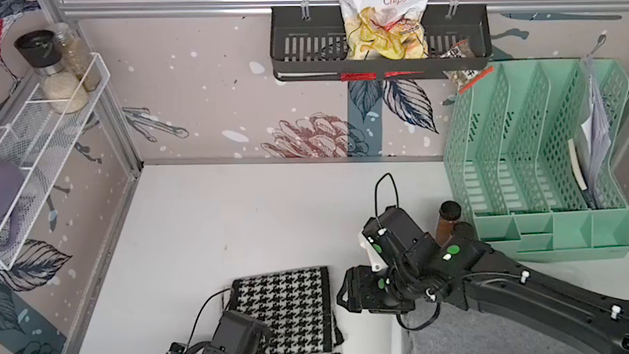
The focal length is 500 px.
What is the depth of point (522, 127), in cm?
114.6
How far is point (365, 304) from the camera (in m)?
0.722
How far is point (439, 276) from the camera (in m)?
0.596
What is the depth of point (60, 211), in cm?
98.9
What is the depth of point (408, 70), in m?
0.926
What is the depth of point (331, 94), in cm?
115.9
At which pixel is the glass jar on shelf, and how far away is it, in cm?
(74, 52), 86.2 cm
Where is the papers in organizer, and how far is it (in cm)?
(589, 150), 94.0 cm
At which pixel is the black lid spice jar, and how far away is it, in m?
(65, 92), 0.845 m
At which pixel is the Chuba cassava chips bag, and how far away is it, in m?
(383, 11), 0.866 m
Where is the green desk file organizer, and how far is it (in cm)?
(528, 144), 112.7 cm
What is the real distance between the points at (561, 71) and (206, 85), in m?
0.786
